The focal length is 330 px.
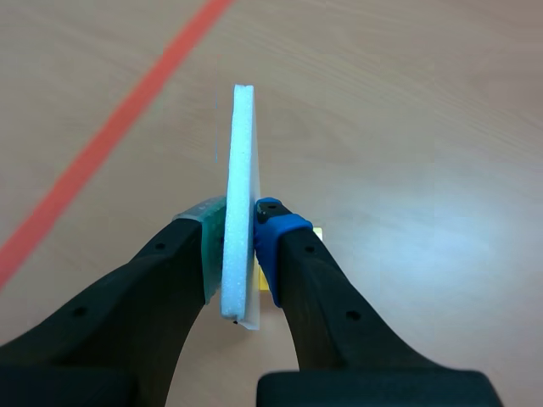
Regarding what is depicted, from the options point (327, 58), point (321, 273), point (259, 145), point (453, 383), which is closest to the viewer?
point (453, 383)

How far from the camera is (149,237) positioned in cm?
21.0

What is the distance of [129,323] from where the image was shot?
2.63 inches

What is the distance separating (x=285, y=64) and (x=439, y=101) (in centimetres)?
11.9

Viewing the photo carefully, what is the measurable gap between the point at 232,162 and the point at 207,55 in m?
0.209

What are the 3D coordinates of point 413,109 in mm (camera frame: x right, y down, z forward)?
(99, -66, 239)

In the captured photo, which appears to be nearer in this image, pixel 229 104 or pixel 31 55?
pixel 229 104

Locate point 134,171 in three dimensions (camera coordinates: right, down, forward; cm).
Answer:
(-9.9, -2.1, 23.0)

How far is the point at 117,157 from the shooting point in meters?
0.235

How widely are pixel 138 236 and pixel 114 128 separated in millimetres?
90

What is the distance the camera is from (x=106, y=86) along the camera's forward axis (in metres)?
0.262

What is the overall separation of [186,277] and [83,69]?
260 mm

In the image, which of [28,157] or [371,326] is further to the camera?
[28,157]

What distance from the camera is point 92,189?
0.226 m

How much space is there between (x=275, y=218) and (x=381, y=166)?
142 mm

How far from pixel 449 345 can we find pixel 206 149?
191 mm

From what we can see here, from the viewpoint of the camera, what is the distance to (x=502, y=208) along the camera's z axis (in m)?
0.206

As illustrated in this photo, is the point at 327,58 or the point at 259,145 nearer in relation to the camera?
the point at 259,145

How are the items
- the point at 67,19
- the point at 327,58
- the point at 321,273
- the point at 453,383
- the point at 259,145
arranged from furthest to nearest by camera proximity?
the point at 67,19 > the point at 327,58 > the point at 259,145 > the point at 321,273 > the point at 453,383

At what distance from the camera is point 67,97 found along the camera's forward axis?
0.259 meters

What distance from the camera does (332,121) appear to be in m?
0.238

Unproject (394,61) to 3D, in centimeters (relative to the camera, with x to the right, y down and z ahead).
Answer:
(9.1, -11.0, 25.8)

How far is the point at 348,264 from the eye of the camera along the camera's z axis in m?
0.197
